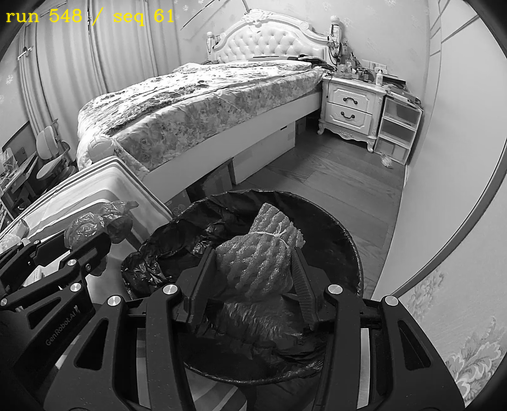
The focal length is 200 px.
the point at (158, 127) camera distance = 596 mm
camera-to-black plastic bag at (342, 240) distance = 232 mm
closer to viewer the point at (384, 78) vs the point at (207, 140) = the point at (207, 140)
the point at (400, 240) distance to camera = 648 mm
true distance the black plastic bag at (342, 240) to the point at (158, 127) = 663 mm
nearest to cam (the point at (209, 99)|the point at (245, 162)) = the point at (209, 99)
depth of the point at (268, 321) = 262 mm
